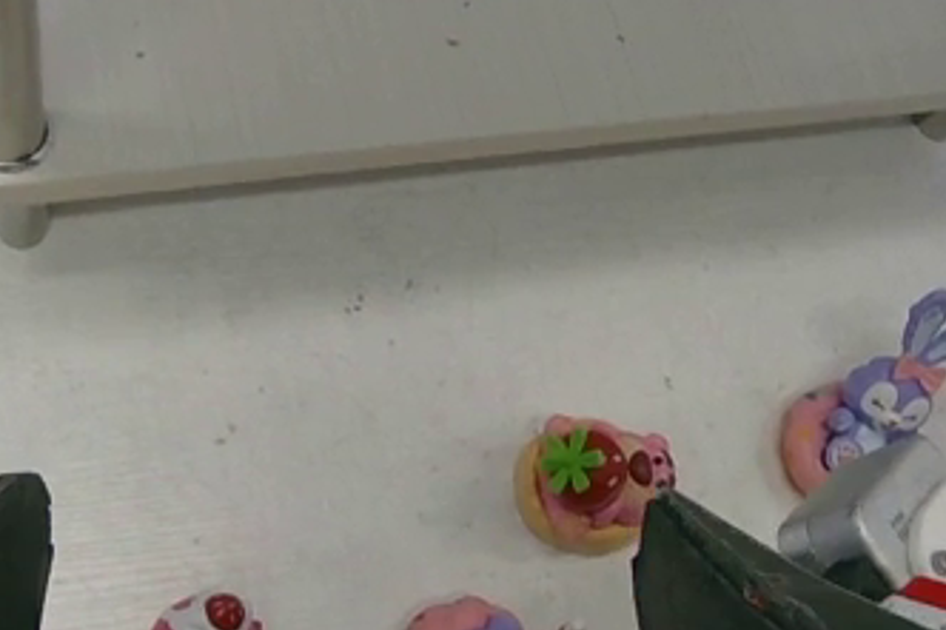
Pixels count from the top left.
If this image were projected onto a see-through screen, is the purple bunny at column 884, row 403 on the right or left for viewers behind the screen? Left.
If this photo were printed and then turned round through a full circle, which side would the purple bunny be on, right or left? Right.
